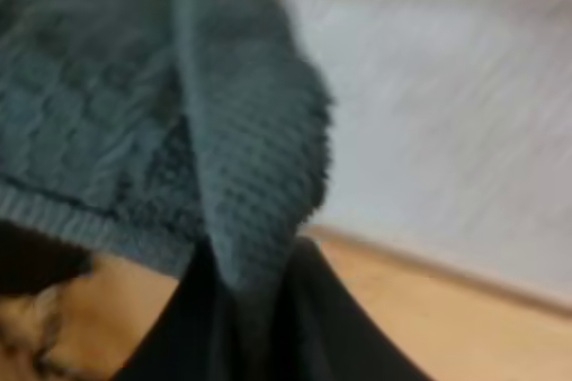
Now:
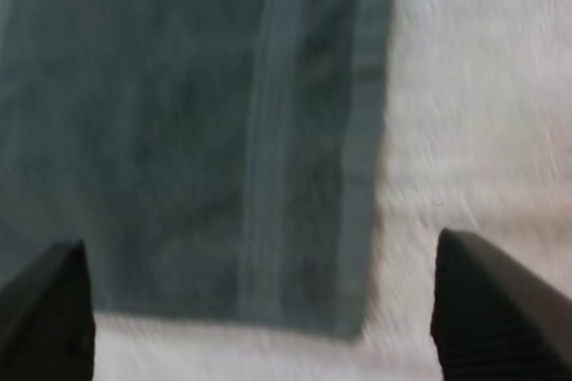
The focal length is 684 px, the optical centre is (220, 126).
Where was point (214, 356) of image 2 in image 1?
[498, 18]
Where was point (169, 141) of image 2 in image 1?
out of view
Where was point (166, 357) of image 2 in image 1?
[435, 22]
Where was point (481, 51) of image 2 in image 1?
out of view
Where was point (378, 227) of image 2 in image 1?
out of view
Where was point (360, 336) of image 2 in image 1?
out of view
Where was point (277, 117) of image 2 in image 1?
out of view
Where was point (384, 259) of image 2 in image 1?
out of view
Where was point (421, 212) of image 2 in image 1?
out of view
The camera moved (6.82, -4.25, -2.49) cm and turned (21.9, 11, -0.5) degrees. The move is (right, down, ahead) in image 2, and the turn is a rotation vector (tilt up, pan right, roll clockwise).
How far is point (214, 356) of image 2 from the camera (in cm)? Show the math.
Same point in image 1: (498, 18)
Lens distortion: small
With the camera's turn undone = (498, 18) rotated by (-21.9, -11, 0.5) degrees = (356, 284)
Parallax in x = 356 - 214 = 142 px
Pixels from centre = 356 - 220 = 136 px
Depth = (focal length * move right - pixels from centre * move ahead) / parallax = (684 * 6.82 - 136 * (-2.49)) / 142 = (4664.88 - (-338.64)) / 142 = 5003.52 / 142 = 35.2 cm
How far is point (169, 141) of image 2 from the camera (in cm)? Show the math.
Same point in image 1: out of view, so can't triangulate
Depth by eye: about 39.6 cm
